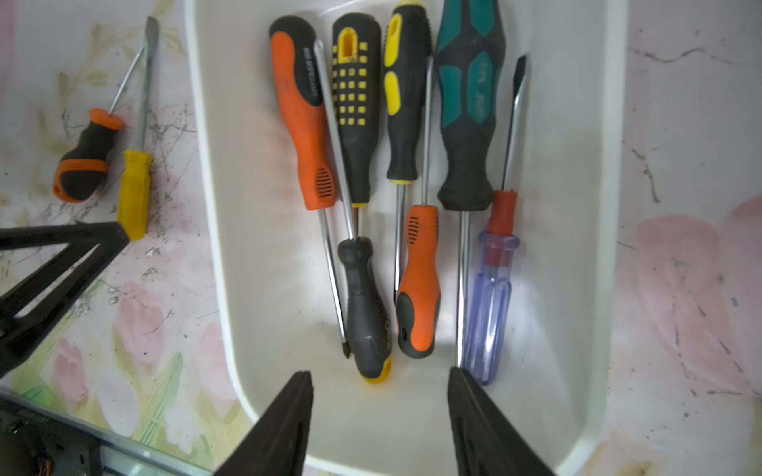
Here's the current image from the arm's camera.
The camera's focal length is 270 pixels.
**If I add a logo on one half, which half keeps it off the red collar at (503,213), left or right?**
Left.

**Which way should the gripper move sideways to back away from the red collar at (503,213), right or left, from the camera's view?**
Left.

